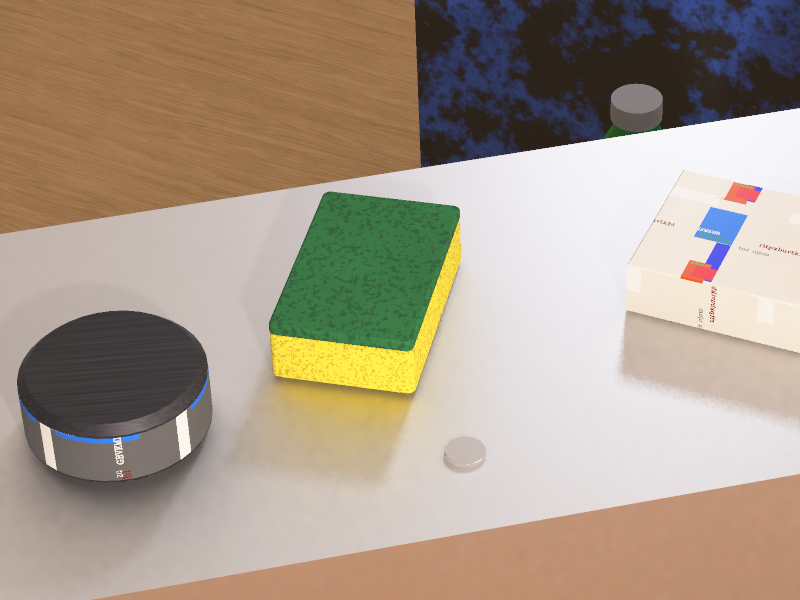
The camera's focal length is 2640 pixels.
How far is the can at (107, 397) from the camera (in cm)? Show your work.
Actual span ≈ 8.3 cm
Edges: (21, 410), (209, 383)
Span in pixels = sqrt((209 - 21)^2 + (410 - 383)^2) = 190 px
Distance from the camera = focal length * actual span / span in pixels = 2640 * 8.3 / 190 = 115.3 cm
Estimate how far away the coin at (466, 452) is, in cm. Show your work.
Actual span ≈ 1.8 cm
Edges: (445, 452), (485, 452)
Span in pixels = 485 - 445 = 40 px
Distance from the camera = focal length * actual span / span in pixels = 2640 * 1.8 / 40 = 118.8 cm
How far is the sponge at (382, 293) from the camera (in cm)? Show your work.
Actual span ≈ 7.6 cm
Edges: (287, 281), (445, 301)
Span in pixels = sqrt((445 - 287)^2 + (301 - 281)^2) = 159 px
Distance from the camera = focal length * actual span / span in pixels = 2640 * 7.6 / 159 = 126.2 cm
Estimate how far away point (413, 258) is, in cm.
123.1
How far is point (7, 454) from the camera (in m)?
1.18
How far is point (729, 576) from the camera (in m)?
1.19
